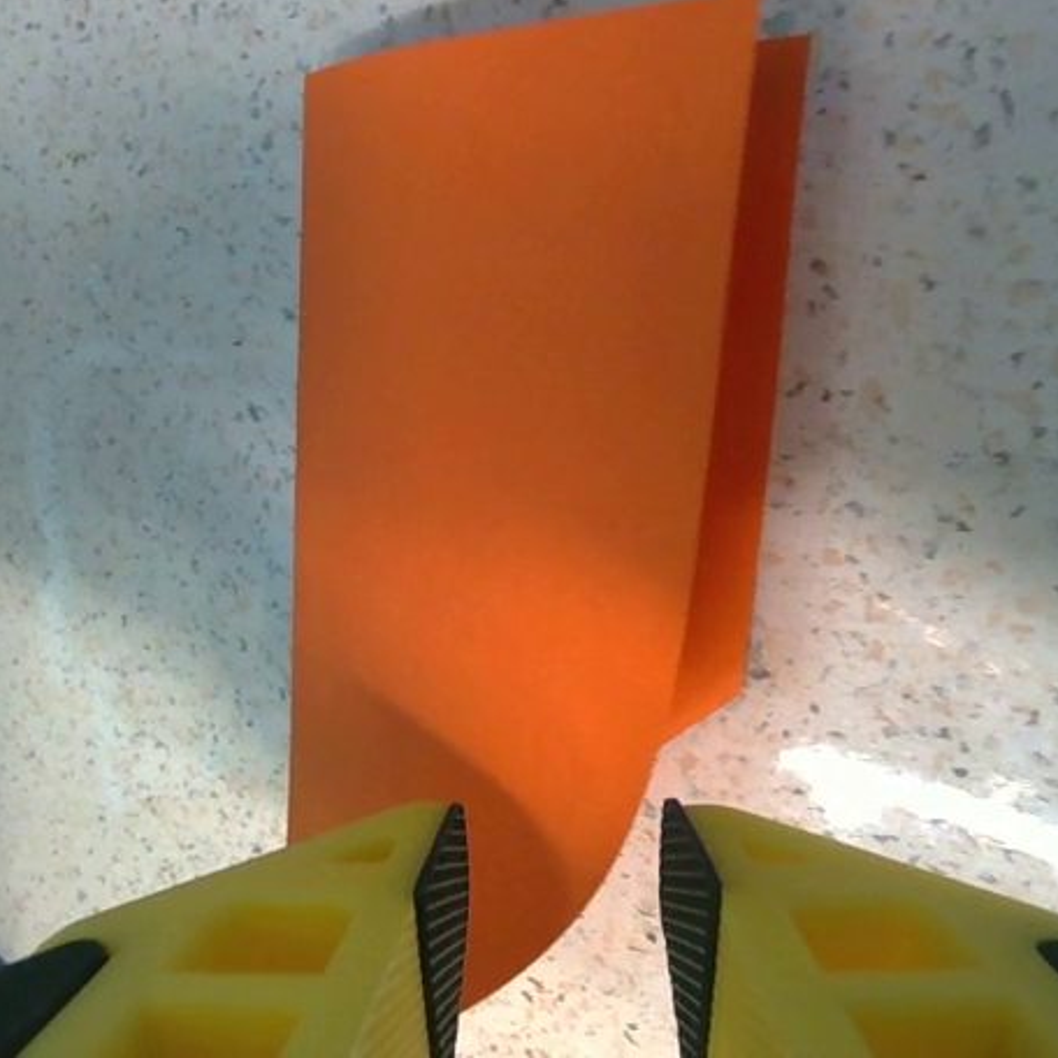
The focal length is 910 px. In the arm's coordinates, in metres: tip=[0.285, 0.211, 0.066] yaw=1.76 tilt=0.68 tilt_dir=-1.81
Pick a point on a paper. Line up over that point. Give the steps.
Paper: at (502, 409)
Where the gripper would land: (789, 674)
Offset right in the picture ≈ -0.048 m
Offset up in the picture ≈ 0.040 m
Picture right, in the arm's axes = (cos(yaw), sin(yaw)) = (cos(1.76), sin(1.76)) = (-0.188, 0.982)
Picture up, in the arm's axes = (-sin(yaw), cos(yaw)) = (-0.982, -0.188)
Move = offset right × picture right + offset up × picture up = -0.048 × (-0.188, 0.982) + 0.040 × (-0.982, -0.188) = (-0.030, -0.055) m
Goal = tip + move = (0.285, 0.211) + (-0.030, -0.055) = (0.255, 0.156) m
Length of the move = √((-0.030)² + (-0.055)²) = 0.063 m
Lined up before the move (within 0.02 m)? 0.063 ≥ 0.02, so no
